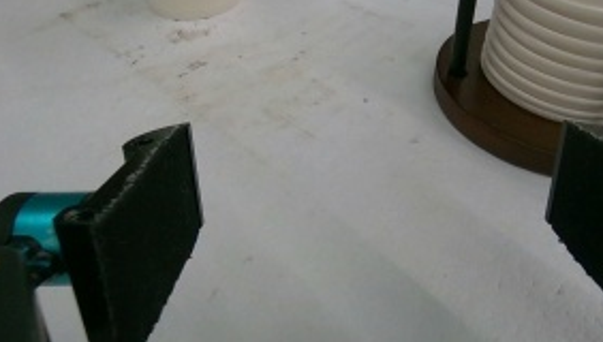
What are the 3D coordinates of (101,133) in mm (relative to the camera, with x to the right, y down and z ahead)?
(-80, -15, 193)

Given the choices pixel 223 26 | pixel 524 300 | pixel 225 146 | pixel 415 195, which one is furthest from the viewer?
pixel 223 26

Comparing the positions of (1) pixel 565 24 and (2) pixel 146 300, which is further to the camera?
(1) pixel 565 24

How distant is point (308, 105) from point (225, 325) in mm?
102

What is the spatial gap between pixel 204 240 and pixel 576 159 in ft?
0.358

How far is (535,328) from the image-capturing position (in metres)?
0.124

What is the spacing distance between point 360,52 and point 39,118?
5.73 inches

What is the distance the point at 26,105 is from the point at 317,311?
0.158 metres

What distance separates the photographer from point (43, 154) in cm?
18.5

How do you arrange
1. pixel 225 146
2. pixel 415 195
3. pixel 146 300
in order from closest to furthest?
pixel 146 300, pixel 415 195, pixel 225 146

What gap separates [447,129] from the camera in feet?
0.607

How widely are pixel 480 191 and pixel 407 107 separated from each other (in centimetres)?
5.2

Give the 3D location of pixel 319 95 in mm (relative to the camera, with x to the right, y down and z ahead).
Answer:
(8, -33, 205)

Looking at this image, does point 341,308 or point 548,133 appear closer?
point 341,308

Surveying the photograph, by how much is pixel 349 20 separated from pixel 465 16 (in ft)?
0.297

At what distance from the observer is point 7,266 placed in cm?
6.5

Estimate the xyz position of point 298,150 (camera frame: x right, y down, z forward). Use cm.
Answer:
(-0.1, -0.8, 18.0)

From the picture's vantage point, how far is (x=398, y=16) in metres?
0.255

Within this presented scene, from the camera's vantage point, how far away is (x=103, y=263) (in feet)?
0.226

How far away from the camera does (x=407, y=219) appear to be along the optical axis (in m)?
0.154

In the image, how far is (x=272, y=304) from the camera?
13.5 centimetres

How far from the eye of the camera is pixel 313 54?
0.752 feet

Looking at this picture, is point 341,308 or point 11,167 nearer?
point 341,308
